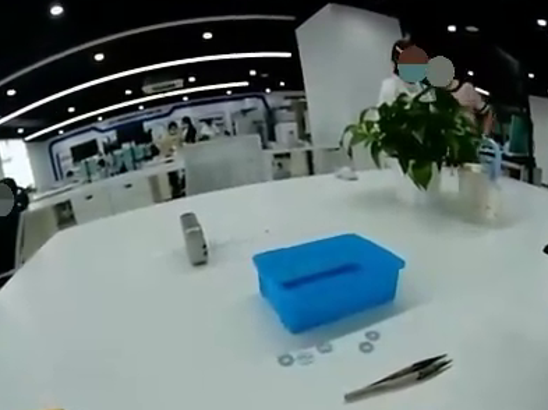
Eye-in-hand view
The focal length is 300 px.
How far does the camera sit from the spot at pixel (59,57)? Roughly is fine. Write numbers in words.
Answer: two hundred sixty-nine centimetres
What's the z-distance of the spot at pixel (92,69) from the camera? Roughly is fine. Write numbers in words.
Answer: three hundred sixty-three centimetres
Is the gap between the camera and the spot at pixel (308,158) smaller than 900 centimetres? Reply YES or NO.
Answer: YES
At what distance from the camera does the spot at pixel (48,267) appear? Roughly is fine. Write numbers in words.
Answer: fifty-nine centimetres
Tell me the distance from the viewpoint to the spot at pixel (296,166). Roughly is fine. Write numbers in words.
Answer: four hundred twenty-five centimetres
